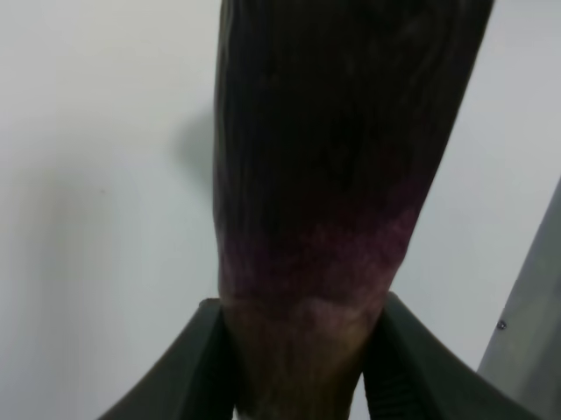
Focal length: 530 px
The scene depth at the point at [219, 328] is 4.2 inches.
In terms of distance to the camera, between the point at [223, 354] and the point at [176, 370] the larger belongs to the point at [223, 354].
The camera is separated from the point at [184, 400] by 3.2 inches.
The distance from the camera to the point at [454, 403] is 3.0 inches.
